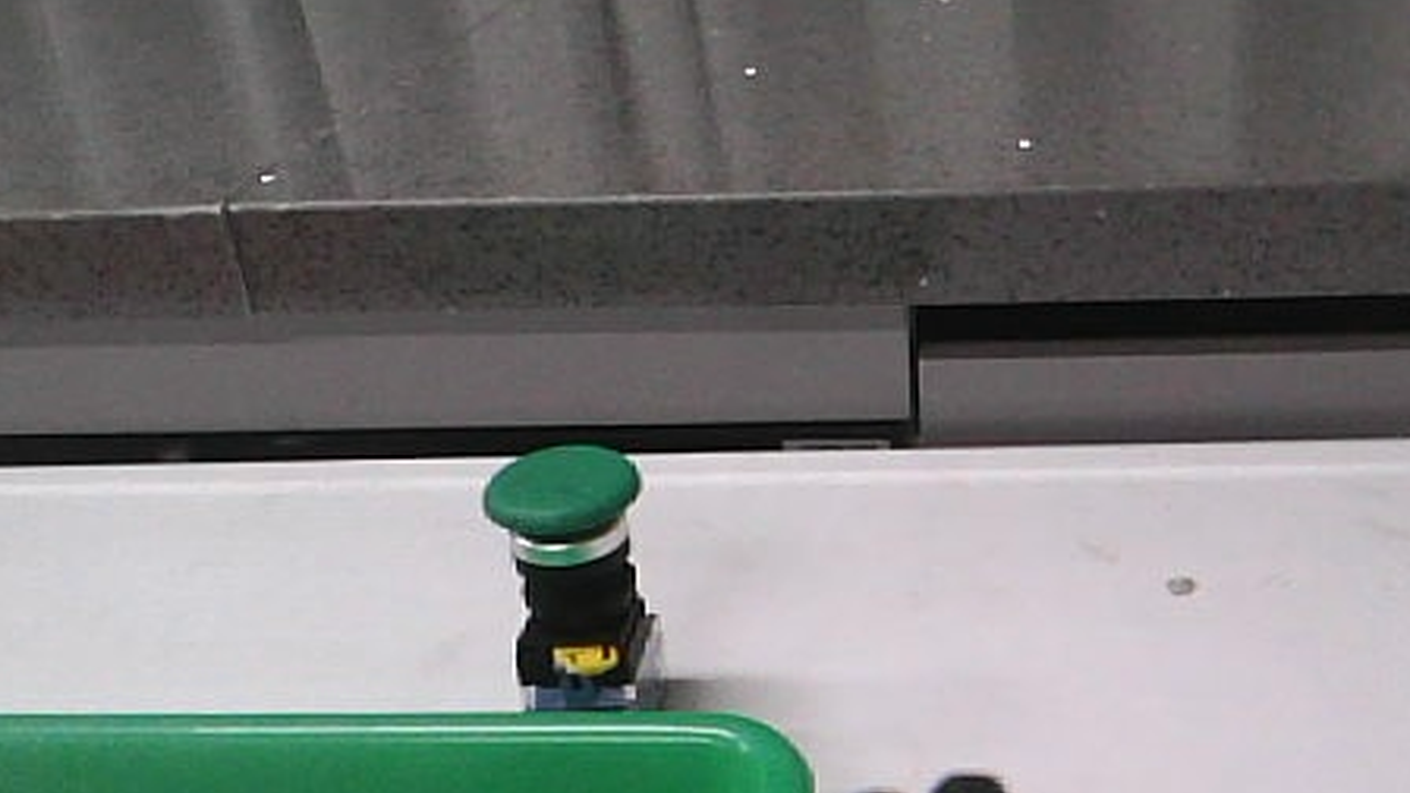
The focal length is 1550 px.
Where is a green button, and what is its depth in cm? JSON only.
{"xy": [558, 492], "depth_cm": 37.7}
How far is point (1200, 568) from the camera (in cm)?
47.5
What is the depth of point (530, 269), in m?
0.517
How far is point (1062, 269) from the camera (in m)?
0.507
